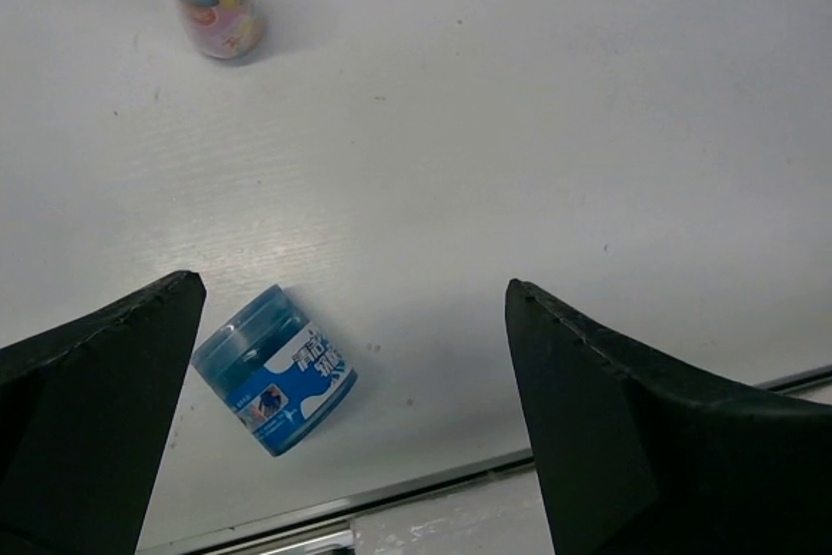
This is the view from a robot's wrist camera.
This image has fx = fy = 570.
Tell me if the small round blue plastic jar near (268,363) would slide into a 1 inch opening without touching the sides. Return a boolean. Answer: False
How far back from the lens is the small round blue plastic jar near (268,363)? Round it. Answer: Roughly 29 centimeters.
